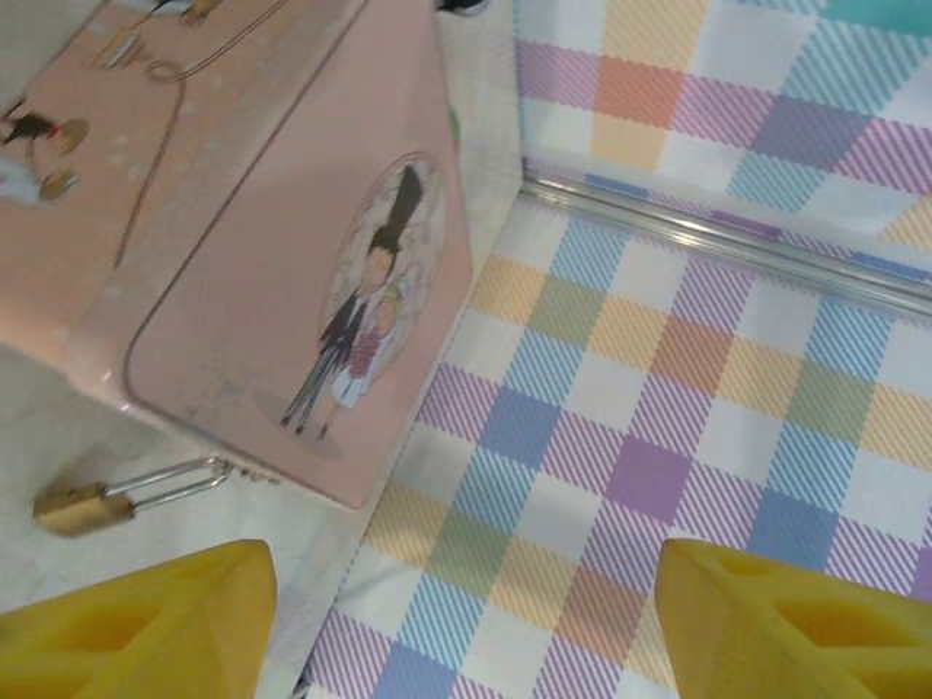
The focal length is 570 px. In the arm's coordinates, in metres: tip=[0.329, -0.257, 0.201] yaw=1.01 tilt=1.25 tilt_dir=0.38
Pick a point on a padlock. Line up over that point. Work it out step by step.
Padlock: pixel (98, 506)
Going straight down, the gripper lands at: (10, 375)
Error right in the image ≈ -0.013 m (as if seen from straight overhead; perspective puts the point's pixel right of the landing spot)
Error up in the image ≈ -0.131 m
Image right, in the arm's axes = (cos(yaw), sin(yaw)) = (cos(1.01), sin(1.01)) = (0.532, 0.847)
Image up, in the arm's axes = (-sin(yaw), cos(yaw)) = (-0.847, 0.532)
Move = error right × image right + error up × image up = -0.013 × (0.532, 0.847) + (-0.131) × (-0.847, 0.532) = (0.104, -0.081) m
Target = tip + move = (0.329, -0.257) + (0.104, -0.081) = (0.433, -0.338) m
Length of the move = √(0.104² + (-0.081)²) = 0.132 m
Lined up to begin with (within 0.02 m)? 0.132 ≥ 0.02, so no
